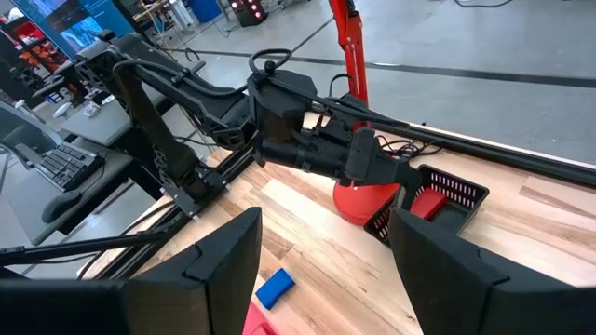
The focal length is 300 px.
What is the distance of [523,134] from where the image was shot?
61.12 inches

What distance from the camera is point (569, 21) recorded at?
2017 mm

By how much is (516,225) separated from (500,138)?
1415 mm

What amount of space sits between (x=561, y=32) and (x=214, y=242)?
2.746 metres

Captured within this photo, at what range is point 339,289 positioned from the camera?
473 millimetres

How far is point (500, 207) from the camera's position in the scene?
45.9 cm

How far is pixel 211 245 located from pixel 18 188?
1.508 m

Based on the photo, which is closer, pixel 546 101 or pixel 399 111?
pixel 546 101

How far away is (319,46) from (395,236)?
362.2cm

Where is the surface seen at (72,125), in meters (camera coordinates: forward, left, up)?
(1.246, 0.945, 0.183)

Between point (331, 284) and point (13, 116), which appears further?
point (13, 116)

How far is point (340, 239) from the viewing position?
53.5 cm

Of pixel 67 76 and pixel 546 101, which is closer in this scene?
pixel 546 101

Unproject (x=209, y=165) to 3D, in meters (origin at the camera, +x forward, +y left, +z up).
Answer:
(0.864, 0.255, 0.011)

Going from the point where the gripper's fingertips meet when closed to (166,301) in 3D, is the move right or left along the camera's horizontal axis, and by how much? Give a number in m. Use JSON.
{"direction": "left", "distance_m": 0.030}

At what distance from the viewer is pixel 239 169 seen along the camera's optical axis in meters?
0.793

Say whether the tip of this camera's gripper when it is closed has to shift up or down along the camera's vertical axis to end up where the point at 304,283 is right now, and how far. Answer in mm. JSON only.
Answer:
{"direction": "down", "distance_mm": 173}

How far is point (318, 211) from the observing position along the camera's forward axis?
60.0 centimetres

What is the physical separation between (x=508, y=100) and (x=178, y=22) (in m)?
6.207

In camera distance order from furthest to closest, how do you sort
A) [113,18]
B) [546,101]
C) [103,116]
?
[546,101]
[103,116]
[113,18]

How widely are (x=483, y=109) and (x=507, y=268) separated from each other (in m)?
2.058

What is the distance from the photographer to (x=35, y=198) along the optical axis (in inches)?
39.94

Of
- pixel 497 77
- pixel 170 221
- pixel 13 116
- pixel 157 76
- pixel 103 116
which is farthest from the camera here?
pixel 13 116

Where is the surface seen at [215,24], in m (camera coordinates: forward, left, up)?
(6.072, 1.686, 2.925)

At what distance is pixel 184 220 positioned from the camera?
2.393 feet

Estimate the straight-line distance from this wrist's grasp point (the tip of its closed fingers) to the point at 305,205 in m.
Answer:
0.518

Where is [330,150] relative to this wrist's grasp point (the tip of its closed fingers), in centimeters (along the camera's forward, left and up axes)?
(28.0, -3.0, 4.3)
